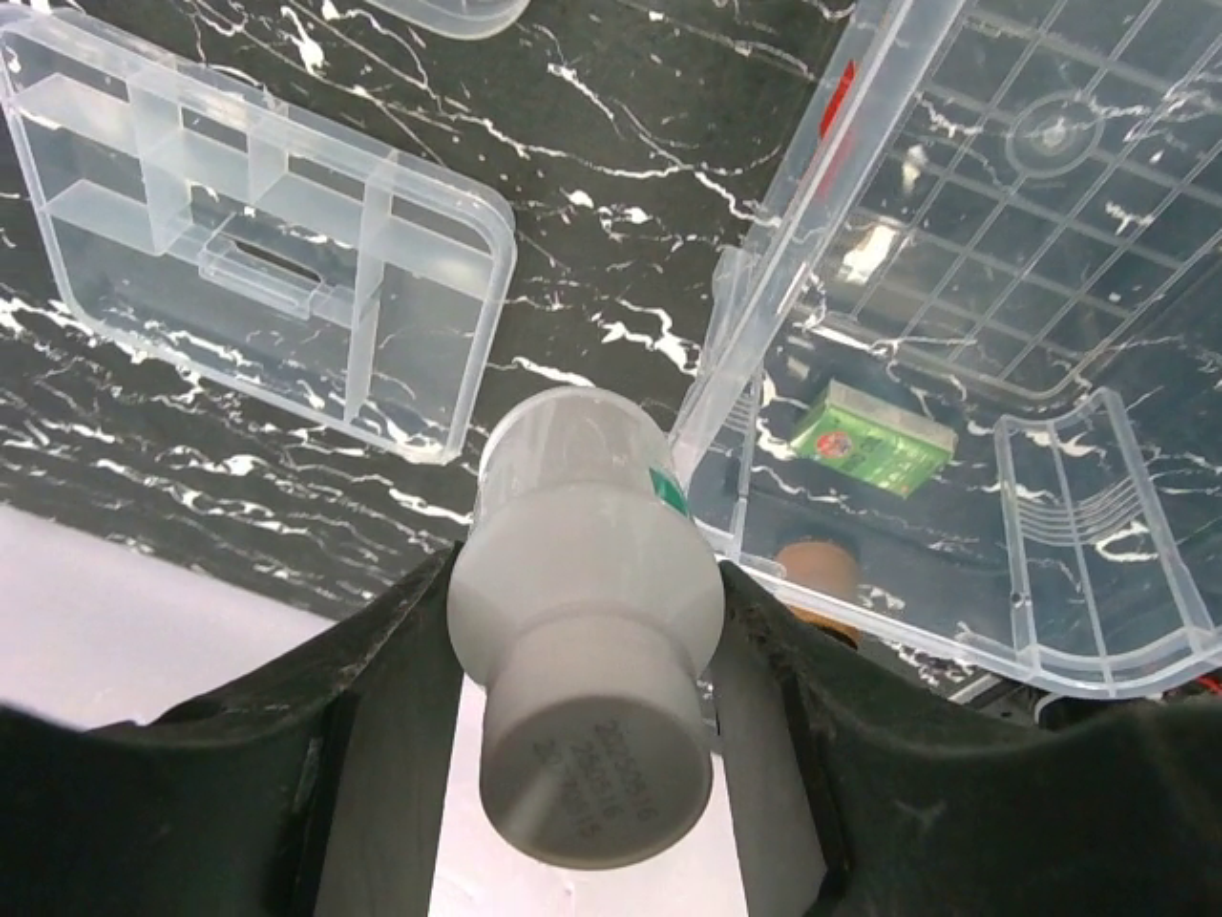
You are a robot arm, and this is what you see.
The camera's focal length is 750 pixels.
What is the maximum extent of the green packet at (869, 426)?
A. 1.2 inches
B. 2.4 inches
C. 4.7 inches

B.

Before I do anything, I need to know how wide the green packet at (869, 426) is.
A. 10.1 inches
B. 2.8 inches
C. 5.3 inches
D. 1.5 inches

D.

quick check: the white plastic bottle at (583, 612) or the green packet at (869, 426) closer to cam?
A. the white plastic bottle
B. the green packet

A.

